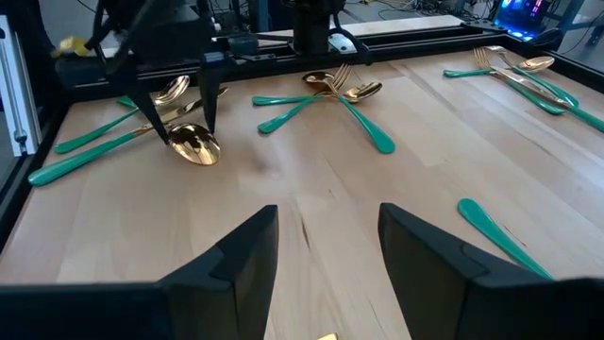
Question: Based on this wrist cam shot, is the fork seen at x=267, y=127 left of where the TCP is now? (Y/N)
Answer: Y.

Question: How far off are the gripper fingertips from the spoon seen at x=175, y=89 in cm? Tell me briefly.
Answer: 36.2cm, roughly.

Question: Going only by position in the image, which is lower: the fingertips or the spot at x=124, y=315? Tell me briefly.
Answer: The spot at x=124, y=315 is lower in the image.

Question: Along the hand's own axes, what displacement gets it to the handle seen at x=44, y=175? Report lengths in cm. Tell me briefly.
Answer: You'd move 25.5cm left, 5.1cm down and 17.4cm forward.

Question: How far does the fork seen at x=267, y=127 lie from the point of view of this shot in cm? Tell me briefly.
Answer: 35.7cm, roughly.

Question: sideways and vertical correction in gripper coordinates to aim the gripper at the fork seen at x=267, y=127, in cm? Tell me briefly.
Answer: It's 5.0cm left and 2.4cm down.

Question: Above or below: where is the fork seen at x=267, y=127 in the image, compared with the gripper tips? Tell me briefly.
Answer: In the image, the fork seen at x=267, y=127 is above the gripper tips.

